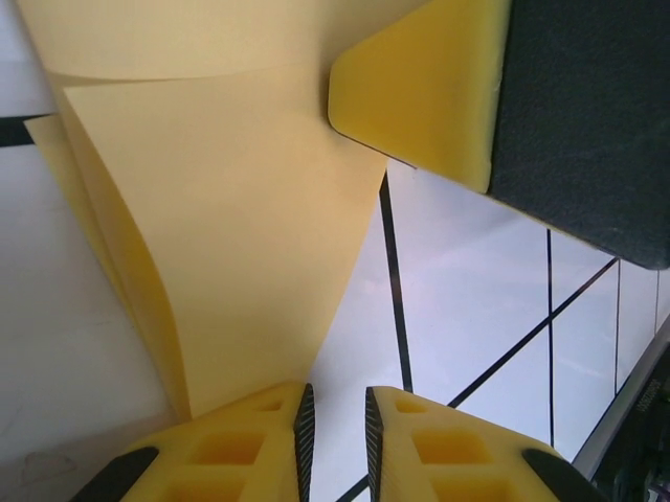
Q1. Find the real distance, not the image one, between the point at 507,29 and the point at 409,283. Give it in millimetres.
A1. 71 mm.

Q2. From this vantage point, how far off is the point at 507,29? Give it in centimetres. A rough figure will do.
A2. 6 cm.

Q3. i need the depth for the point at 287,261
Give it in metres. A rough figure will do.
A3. 0.09 m.

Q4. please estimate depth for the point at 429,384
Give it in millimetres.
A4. 130 mm.

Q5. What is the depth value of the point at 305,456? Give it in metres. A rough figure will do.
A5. 0.08 m.

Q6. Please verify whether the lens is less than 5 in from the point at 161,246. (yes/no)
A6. Yes.

